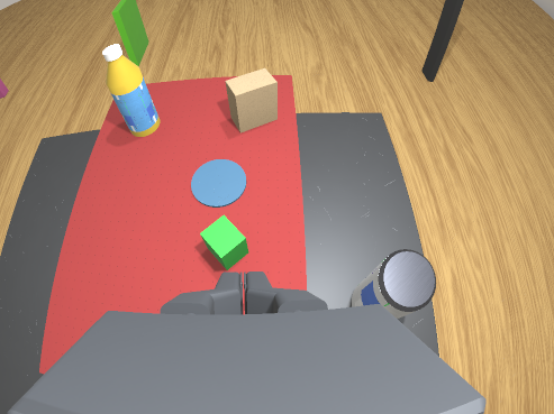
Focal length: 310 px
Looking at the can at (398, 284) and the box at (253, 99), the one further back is the box.
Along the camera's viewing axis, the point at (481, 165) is 132.4 cm out.
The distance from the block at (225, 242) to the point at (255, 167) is 16.3 cm.
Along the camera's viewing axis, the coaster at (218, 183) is 47.5 cm out.
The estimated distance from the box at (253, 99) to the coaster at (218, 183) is 14.7 cm.
